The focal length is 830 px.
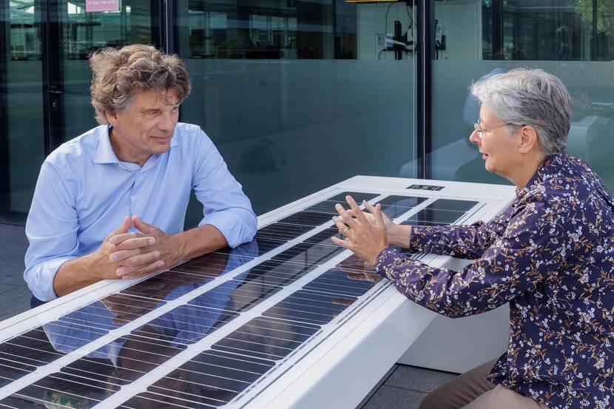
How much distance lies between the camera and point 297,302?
6.63ft

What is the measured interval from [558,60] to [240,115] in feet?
8.00

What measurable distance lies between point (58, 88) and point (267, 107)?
1.97 meters

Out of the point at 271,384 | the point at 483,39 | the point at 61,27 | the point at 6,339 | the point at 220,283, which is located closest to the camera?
the point at 271,384

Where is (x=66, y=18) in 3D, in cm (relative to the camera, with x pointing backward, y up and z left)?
(-697, 157, 203)

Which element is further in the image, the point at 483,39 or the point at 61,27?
the point at 61,27

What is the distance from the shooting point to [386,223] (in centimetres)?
264

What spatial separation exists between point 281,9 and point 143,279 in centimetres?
426

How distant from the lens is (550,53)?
575cm

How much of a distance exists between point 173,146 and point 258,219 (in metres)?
0.44

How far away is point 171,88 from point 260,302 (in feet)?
3.17

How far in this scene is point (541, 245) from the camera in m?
1.99

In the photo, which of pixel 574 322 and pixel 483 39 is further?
pixel 483 39

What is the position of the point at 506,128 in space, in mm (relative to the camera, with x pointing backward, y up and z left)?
(-2176, 201, -525)

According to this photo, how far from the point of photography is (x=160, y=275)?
232cm

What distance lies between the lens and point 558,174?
6.90 feet

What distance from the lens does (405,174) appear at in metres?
6.35

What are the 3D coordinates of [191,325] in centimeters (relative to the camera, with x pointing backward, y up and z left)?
(-186, -27, 26)

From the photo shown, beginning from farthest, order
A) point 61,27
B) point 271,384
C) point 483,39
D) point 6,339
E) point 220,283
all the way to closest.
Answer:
1. point 61,27
2. point 483,39
3. point 220,283
4. point 6,339
5. point 271,384

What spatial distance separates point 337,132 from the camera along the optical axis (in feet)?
20.7

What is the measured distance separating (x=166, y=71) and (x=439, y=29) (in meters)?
3.70

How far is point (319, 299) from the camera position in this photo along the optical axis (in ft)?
6.70

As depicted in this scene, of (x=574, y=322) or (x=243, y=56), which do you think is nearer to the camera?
(x=574, y=322)
